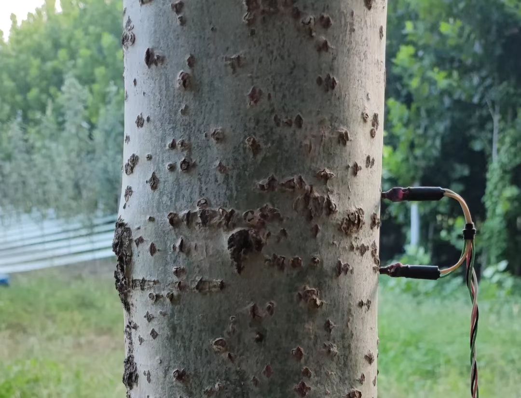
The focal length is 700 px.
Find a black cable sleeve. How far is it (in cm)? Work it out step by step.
Pixel: (414, 193)
Edge pixels: (382, 194), (444, 193)
Size in the image = sqrt((444 - 382)**2 + (194 - 193)**2) = 62 px
Actual size ~ 4.5 cm
Depth = focal length * actual size / size in the image = 700 * 4.5 / 62 = 50.8 cm
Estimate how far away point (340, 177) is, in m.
0.417
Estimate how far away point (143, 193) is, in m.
0.426
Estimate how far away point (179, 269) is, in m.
0.409
